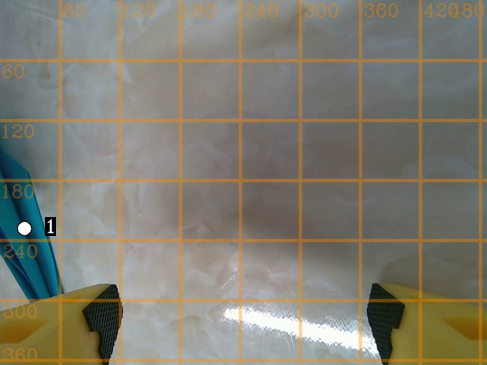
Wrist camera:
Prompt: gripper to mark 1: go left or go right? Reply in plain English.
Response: Going by the photo, left.

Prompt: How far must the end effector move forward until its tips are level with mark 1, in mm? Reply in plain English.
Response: Close to 97 mm.

